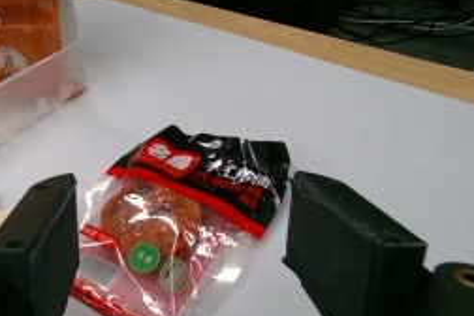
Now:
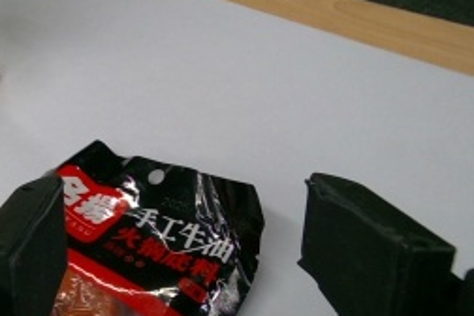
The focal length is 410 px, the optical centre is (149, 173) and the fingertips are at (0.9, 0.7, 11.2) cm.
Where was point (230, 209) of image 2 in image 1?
[266, 160]
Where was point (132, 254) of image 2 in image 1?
[208, 184]
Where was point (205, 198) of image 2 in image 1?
[250, 154]
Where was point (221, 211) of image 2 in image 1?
[261, 160]
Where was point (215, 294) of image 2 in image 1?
[261, 203]
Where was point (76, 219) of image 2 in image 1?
[167, 166]
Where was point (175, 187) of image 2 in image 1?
[230, 148]
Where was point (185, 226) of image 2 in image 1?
[238, 170]
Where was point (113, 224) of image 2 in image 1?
[192, 170]
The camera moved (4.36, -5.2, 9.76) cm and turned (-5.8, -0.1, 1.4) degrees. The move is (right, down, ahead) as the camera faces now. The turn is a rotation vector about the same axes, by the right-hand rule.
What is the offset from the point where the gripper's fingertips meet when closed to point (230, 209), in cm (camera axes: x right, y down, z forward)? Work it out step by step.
Match in image 1: (266, 160)
Lens distortion: small
Without the rotation = (266, 160) rotated by (5.8, 0.1, -1.4) degrees = (267, 115)
Disparity in y = 115 − 209 = -94 px
Pixels from centre = 115 − 173 = -58 px
Depth = (focal length × move down − pixels from centre × move ahead) / disparity = (410 × (-5.2) − (-58) × 9.76) / (-94) = (-2132 − (-566.08)) / (-94) = -1565.92 / (-94) = 16.7 cm
Right of the camera = (x − centre x) × depth / focal length = (230 − 149) × 16.7 / 410 = 3.3 cm
Down from the camera = (y − centre y) × depth / focal length = (209 − 173) × 16.7 / 410 = 1.5 cm
Offset = (right, down, depth) − fingertips = (3.3, 1.5, 16.7) − (0.9, 0.7, 11.2) = (2.4, 0.8, 5.5) cm
Between the fingers? no
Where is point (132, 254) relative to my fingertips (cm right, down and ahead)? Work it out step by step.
Match in image 1: (208, 184)
Lens distortion: small
Without the rotation = (208, 184) rotated by (5.8, 0.1, -1.4) degrees = (209, 141)
Disparity in y = 141 − 254 = -113 px
Pixels from centre = 141 − 173 = -32 px
Depth = (focal length × move down − pixels from centre × move ahead) / disparity = (410 × (-5.2) − (-32) × 9.76) / (-113) = (-2132 − (-312.32)) / (-113) = -1819.68 / (-113) = 16.1 cm
Right of the camera = (x − centre x) × depth / focal length = (132 − 149) × 16.1 / 410 = -0.7 cm
Down from the camera = (y − centre y) × depth / focal length = (254 − 173) × 16.1 / 410 = 3.2 cm
Offset = (right, down, depth) − fingertips = (-0.7, 3.2, 16.1) − (0.9, 0.7, 11.2) = (-1.6, 2.5, 4.9) cm
Between the fingers? no
